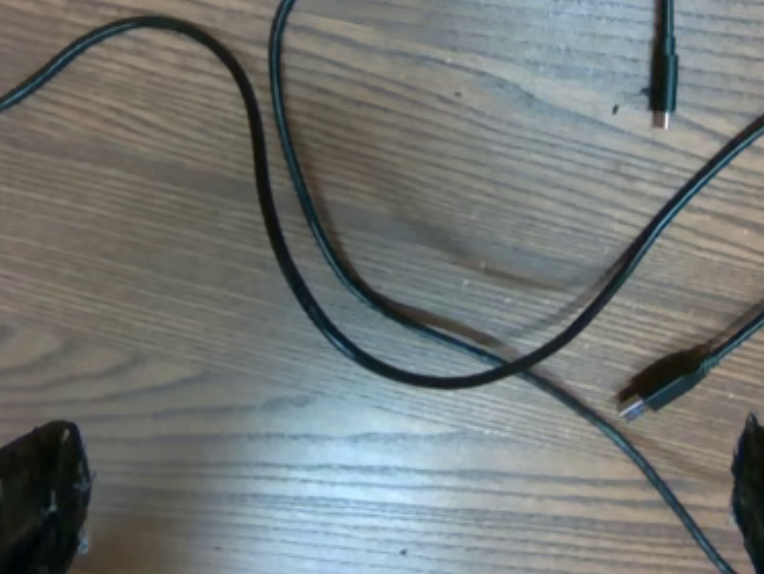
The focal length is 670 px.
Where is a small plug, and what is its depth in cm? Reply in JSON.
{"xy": [676, 372], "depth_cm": 29.1}
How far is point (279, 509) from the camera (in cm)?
32.0
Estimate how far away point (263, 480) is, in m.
0.317
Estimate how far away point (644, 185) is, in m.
0.280
